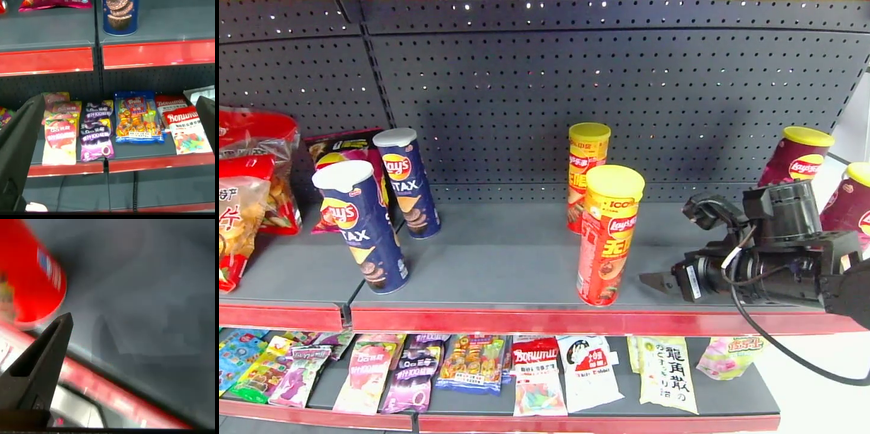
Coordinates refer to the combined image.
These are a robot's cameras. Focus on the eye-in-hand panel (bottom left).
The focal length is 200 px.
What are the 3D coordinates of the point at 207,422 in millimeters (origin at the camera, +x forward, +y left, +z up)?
(153, -83, -80)

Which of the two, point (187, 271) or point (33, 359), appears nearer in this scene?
point (33, 359)

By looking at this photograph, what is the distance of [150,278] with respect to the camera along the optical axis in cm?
18.1

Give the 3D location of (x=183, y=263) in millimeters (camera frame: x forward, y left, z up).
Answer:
(180, -73, 60)

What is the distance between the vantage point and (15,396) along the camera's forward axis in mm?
73

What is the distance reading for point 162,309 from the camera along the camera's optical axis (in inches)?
6.82

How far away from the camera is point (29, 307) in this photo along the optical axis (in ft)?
0.542

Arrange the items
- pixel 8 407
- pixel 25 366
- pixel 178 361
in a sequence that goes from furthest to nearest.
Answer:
1. pixel 178 361
2. pixel 25 366
3. pixel 8 407

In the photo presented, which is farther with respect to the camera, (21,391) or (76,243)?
(76,243)

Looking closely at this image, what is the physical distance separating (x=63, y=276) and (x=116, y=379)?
106 mm

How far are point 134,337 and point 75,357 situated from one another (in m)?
0.057

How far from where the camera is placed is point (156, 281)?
0.180m

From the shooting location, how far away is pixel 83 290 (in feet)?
0.613

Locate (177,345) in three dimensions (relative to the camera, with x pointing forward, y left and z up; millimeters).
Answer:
(165, -61, -16)

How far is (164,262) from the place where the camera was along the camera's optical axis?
0.183 metres

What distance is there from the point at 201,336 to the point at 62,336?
11.8 cm

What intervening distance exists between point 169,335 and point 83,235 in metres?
0.131

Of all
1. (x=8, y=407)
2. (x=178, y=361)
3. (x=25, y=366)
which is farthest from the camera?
(x=178, y=361)

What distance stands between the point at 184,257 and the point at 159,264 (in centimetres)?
2.6

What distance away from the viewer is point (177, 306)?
17.2cm

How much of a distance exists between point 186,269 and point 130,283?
5.4 cm

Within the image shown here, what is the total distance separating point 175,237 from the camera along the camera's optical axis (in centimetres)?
18.7

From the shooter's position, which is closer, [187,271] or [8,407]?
[8,407]
